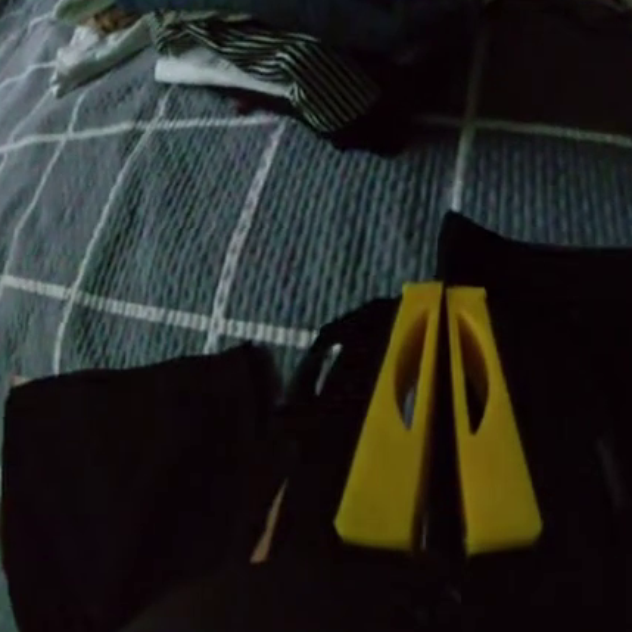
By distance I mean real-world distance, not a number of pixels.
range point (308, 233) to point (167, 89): 0.391 m.
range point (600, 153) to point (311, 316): 0.336 m.
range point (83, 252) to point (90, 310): 0.092 m.
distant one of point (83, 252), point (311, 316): Point (83, 252).
